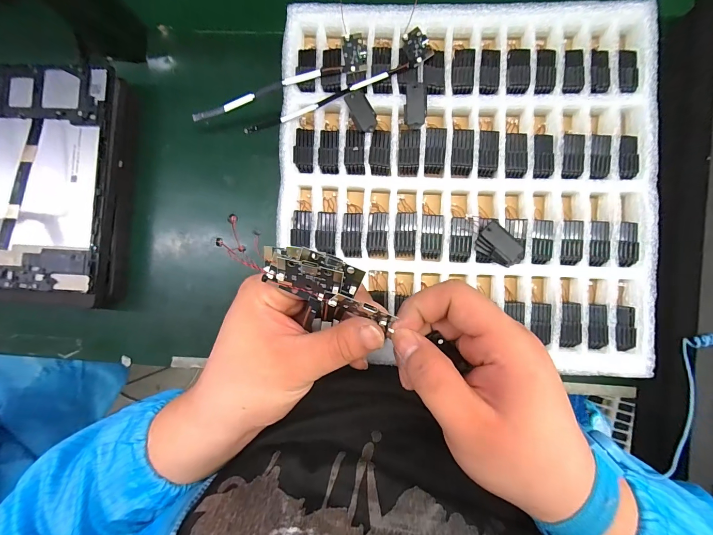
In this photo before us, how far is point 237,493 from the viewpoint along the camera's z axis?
7.57 inches

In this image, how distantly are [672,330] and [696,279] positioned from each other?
0.052 m

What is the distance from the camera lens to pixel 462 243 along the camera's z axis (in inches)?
11.71

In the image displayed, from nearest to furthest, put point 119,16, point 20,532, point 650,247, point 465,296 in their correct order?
point 465,296 < point 20,532 < point 650,247 < point 119,16

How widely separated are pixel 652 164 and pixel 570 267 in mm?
111

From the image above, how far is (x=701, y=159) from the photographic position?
28.9 centimetres

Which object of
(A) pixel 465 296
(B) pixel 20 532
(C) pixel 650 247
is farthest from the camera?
(C) pixel 650 247

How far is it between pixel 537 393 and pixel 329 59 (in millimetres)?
328

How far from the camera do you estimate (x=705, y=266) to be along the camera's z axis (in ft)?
0.916

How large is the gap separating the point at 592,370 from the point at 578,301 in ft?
0.198

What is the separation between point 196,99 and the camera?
14.83 inches

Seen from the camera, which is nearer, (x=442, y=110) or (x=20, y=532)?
(x=20, y=532)

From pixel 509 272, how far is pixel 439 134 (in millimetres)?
145

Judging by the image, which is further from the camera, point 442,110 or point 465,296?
point 442,110

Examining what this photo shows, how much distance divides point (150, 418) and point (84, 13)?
419 mm

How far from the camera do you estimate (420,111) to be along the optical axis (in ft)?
0.975

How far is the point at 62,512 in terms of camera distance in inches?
8.09

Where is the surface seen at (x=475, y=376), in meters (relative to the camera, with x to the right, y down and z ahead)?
(0.063, 0.058, 0.169)

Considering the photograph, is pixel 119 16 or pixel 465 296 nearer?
pixel 465 296

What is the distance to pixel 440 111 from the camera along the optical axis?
304 millimetres

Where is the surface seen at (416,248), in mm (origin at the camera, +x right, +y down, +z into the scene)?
(57, -18, 300)

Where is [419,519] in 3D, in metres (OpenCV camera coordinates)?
(0.038, 0.152, 0.193)

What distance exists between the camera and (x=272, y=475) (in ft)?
0.694
